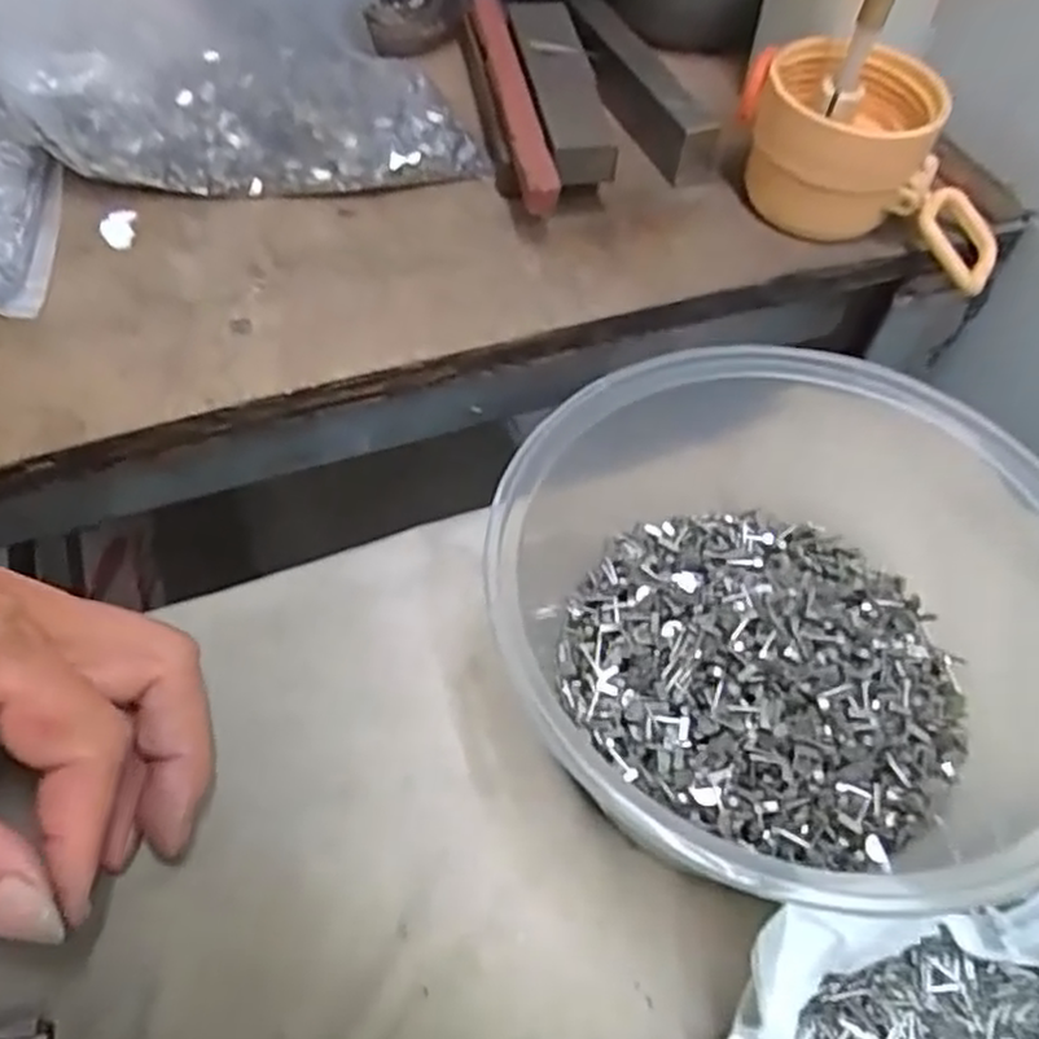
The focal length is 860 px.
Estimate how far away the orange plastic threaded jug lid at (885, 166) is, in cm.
31.9
